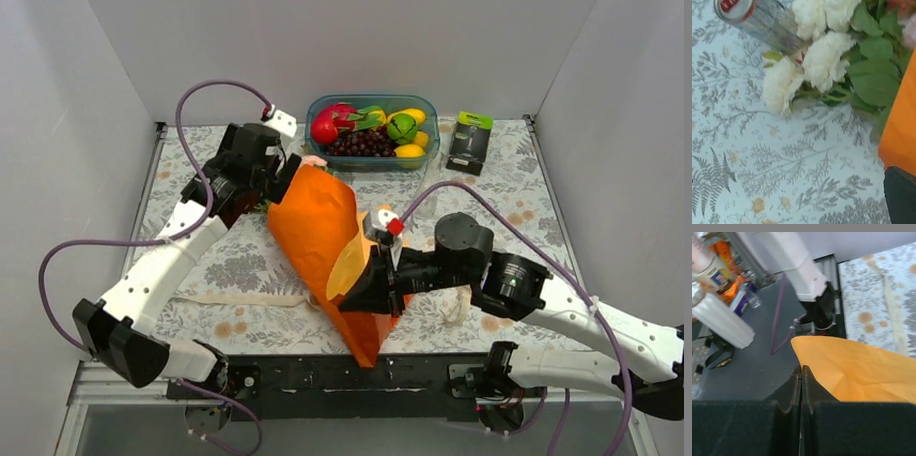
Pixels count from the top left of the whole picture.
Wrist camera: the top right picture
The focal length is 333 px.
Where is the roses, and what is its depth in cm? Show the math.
Position in the image: (826, 54)
Edge pixels: (817, 88), (835, 32)
Size in the image = √((835 − 817)² + (88 − 32)²) = 59 px
Real size ≈ 6.8 cm
Distance = focal length × real size ÷ size in the image = 333 × 6.8 ÷ 59 = 38.4 cm
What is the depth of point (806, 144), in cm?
44.5
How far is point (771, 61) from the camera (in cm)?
45.3
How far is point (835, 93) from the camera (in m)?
0.413
